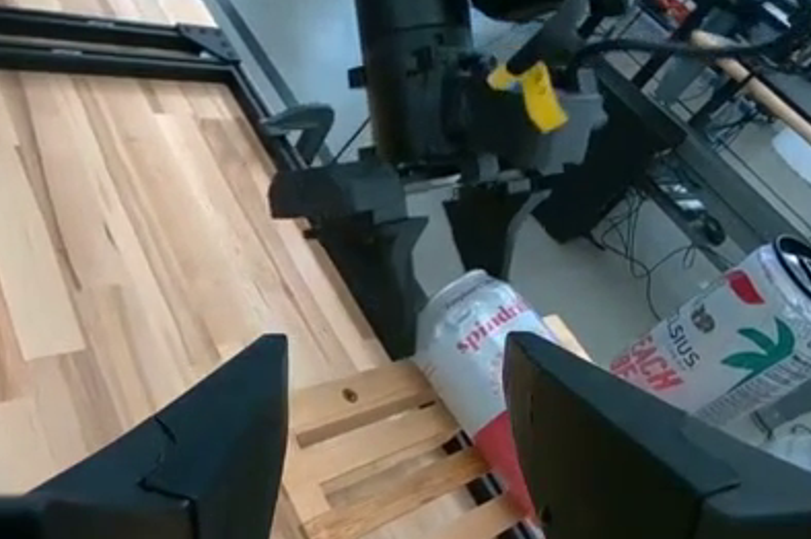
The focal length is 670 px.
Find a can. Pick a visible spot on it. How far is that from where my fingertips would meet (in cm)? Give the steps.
Where the fingertips would meet: pixel (403, 355), depth ~ 10.9 cm
Can: pixel (779, 321), depth ~ 27.6 cm
Ahead = object depth - fingertip depth = 27.6 - 10.9 = 16.7 cm
Right of the fingertips ~ 17.4 cm
Down from the fingertips ~ 1.5 cm
Total distance = sqrt(ahead**2 + right**2 + down**2) = sqrt(16.7**2 + 17.4**2 + 1.5**2) = 24.2 cm
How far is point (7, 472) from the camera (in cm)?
38.8
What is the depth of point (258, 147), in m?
0.714
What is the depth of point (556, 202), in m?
2.530
